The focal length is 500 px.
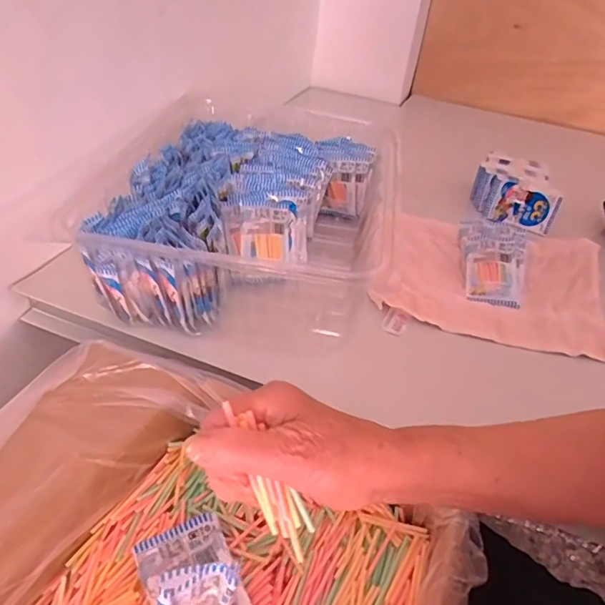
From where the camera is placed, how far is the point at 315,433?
276mm

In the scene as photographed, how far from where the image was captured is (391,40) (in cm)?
131.9

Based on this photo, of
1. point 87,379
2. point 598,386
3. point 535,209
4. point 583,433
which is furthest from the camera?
point 535,209

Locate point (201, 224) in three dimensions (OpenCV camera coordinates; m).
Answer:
(-0.114, -0.087, 0.568)

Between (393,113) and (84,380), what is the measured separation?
3.614 ft

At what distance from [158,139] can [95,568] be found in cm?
51.8

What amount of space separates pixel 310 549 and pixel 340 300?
274mm

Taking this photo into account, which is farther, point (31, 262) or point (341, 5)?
point (341, 5)

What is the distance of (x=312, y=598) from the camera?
412 millimetres

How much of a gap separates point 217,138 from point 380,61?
0.805 m

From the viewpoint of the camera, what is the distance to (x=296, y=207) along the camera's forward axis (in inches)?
26.21

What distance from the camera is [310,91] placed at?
1.286 meters

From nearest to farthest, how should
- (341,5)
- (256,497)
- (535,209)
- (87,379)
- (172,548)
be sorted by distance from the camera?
(256,497) → (172,548) → (87,379) → (535,209) → (341,5)

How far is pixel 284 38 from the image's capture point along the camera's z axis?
1.429m

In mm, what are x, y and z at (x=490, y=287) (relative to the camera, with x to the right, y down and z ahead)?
(250, -20, 671)

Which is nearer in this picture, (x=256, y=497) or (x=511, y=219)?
(x=256, y=497)

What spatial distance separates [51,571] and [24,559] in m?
0.054

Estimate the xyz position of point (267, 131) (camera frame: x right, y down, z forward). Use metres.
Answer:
(-0.055, -0.272, 0.802)

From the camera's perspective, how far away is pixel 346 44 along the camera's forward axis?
135.9cm

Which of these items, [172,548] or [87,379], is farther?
[87,379]

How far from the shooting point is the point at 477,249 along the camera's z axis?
27.26 inches

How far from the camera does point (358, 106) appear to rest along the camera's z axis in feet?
4.242

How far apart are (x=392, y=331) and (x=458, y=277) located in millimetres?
156
